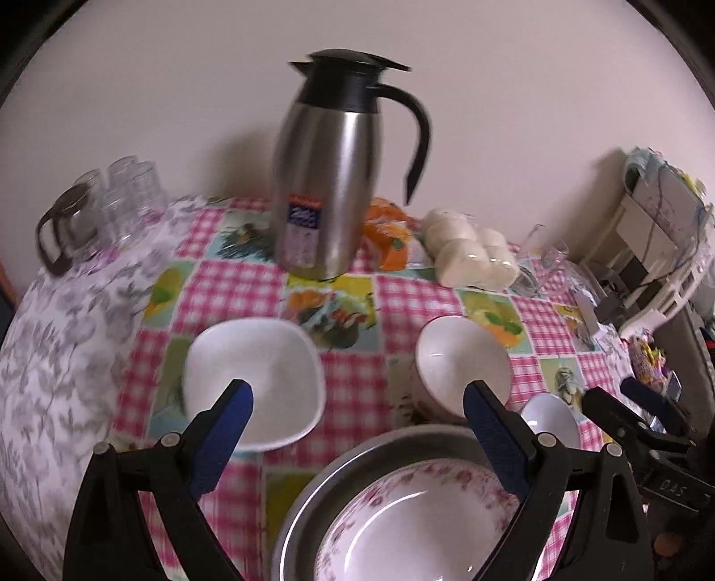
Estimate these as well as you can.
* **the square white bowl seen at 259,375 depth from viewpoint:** 10.1 in
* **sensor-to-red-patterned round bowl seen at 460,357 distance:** 11.6 in
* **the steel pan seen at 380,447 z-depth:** 7.2 in
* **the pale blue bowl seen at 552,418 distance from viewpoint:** 9.8 in
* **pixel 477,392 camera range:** 3.8 in
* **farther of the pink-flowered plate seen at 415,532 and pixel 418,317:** pixel 418,317
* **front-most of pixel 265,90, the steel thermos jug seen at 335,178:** the steel thermos jug seen at 335,178
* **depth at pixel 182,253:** 13.1 in
